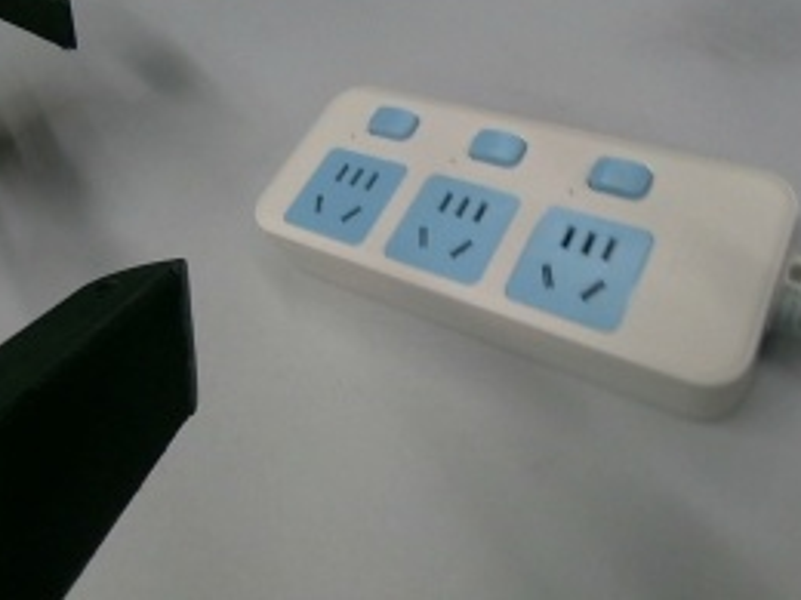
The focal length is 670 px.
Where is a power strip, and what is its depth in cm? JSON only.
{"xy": [583, 244], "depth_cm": 19.5}
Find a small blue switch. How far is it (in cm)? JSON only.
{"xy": [395, 124], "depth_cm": 24.1}
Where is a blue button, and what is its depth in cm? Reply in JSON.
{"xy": [620, 176], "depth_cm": 20.5}
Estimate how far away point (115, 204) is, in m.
0.30
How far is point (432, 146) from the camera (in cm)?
23.2
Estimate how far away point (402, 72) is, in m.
0.30
